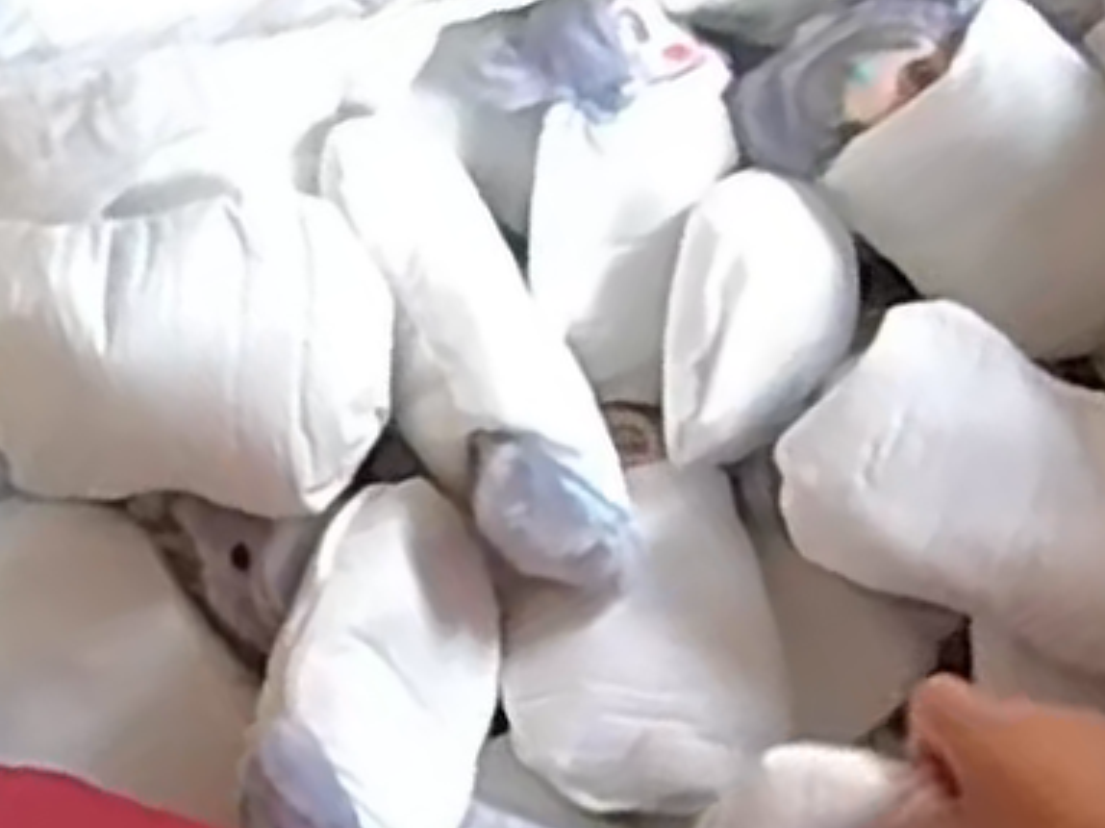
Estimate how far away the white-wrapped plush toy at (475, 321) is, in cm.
74.0
